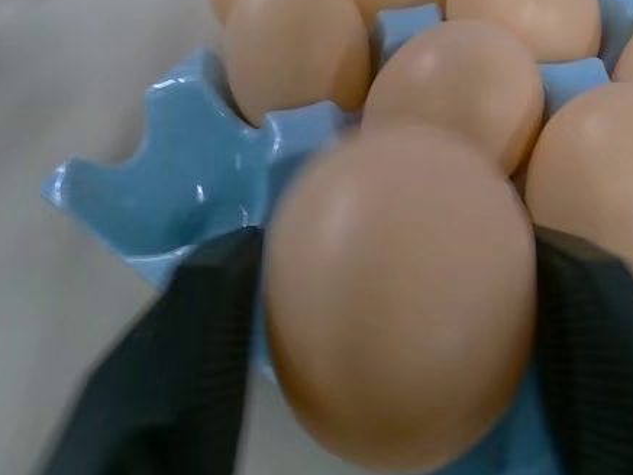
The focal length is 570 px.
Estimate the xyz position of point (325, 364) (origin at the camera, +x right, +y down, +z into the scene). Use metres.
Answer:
(0.001, 0.016, 0.075)

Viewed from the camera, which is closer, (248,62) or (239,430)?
(239,430)

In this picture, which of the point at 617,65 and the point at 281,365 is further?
the point at 617,65

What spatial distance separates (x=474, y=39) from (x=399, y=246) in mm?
67

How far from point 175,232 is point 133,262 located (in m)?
0.035

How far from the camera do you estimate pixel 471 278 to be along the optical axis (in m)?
0.074

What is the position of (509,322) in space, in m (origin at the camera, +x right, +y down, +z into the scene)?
(0.026, 0.012, 0.077)

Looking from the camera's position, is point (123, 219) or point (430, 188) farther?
point (123, 219)

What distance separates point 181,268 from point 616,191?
0.074 meters

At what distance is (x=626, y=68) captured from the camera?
0.133 meters

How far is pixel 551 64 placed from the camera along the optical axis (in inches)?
5.38

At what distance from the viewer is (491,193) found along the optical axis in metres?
0.084

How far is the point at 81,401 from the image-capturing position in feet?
0.220

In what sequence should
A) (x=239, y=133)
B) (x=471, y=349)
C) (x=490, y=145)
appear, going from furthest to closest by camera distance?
(x=239, y=133) > (x=490, y=145) > (x=471, y=349)

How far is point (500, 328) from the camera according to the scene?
76mm

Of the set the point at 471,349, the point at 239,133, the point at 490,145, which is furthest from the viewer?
the point at 239,133

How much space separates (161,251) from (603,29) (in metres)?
0.134

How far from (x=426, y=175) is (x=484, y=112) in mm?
44

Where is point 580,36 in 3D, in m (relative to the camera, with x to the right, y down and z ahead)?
(0.070, -0.053, 0.142)

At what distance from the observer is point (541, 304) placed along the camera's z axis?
8.7 cm

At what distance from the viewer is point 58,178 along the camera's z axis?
132mm

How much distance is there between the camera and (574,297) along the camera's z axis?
0.243 feet

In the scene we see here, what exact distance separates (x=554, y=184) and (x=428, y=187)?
4.0 cm
